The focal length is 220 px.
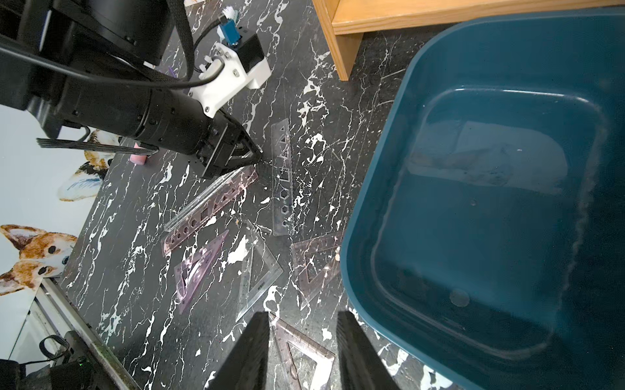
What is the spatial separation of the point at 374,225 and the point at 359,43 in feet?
0.79

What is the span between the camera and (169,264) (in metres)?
0.35

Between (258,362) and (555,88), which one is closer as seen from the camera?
(258,362)

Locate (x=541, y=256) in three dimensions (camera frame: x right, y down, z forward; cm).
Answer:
(18.7, 4.3, 17.1)

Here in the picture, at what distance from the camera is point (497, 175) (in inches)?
7.75

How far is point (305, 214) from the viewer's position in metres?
0.27

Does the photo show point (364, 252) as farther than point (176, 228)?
No

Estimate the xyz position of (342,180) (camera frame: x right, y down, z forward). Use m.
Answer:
(0.047, -0.019, 0.265)

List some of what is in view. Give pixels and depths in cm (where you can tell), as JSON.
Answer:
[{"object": "marbled table", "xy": [135, 304], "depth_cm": 36.5}, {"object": "purple straight ruler", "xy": [209, 202], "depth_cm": 35.3}, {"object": "tinted set square", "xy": [304, 355], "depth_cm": 23.1}, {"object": "clear straight ruler", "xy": [282, 175]}, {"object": "set squares", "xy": [257, 273], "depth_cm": 28.1}, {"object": "teal box", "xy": [358, 216], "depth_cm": 17.8}]

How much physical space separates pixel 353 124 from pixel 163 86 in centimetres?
20.4

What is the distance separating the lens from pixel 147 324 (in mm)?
341

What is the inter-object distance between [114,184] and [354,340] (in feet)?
2.06

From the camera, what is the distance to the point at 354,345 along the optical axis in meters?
0.07

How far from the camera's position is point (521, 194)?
0.611 ft

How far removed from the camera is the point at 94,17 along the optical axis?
0.493ft

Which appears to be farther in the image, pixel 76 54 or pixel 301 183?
pixel 301 183

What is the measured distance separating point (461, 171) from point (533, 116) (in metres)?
0.07

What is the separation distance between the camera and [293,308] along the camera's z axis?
24.9 centimetres
